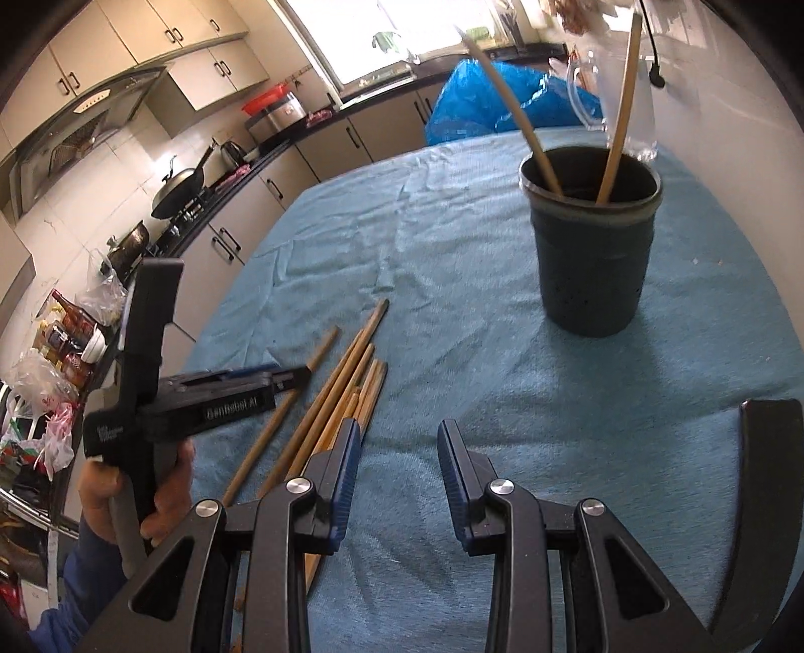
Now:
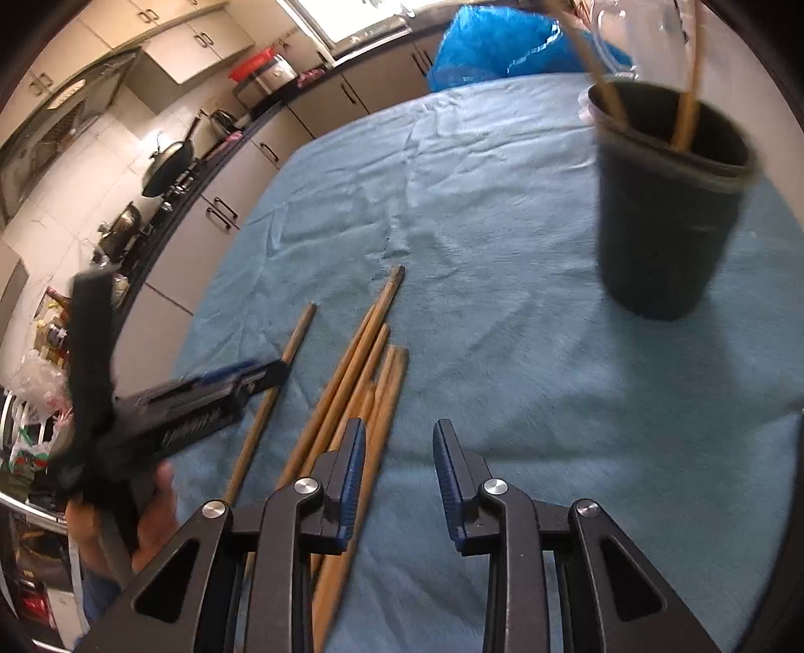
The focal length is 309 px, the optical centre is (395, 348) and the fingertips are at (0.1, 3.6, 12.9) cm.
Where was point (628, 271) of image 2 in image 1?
[562, 302]
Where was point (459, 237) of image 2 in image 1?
[434, 277]
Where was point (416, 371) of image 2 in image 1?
[392, 379]
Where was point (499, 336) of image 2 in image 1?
[458, 352]
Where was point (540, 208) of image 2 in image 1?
[502, 253]
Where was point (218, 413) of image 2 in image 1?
[255, 401]
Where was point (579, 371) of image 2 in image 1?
[521, 378]
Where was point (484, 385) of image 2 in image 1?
[444, 388]
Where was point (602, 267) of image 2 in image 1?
[543, 299]
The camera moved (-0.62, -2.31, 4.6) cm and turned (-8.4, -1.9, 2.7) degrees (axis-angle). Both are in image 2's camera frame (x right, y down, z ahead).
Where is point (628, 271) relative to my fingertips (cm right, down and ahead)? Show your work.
Same point in image 1: (562, 302)
Lens distortion: too large to triangulate
Estimated depth ≈ 11.2 cm
Right of the camera ≈ 11.0 cm
Down from the camera ≈ -3.6 cm
From the fingertips = (right, down, depth) - fingertips = (11.0, -3.6, 11.2) - (0.1, 3.6, 12.9) = (10.9, -7.2, -1.7) cm
Between the fingers? no
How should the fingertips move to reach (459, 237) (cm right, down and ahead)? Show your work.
Same point in image 1: (434, 277)
Lens distortion: too large to triangulate
Estimated depth ≈ 20.4 cm
Right of the camera ≈ 4.4 cm
Down from the camera ≈ -7.8 cm
From the fingertips = (right, down, depth) - fingertips = (4.4, -7.8, 20.4) - (0.1, 3.6, 12.9) = (4.3, -11.4, 7.5) cm
Between the fingers? no
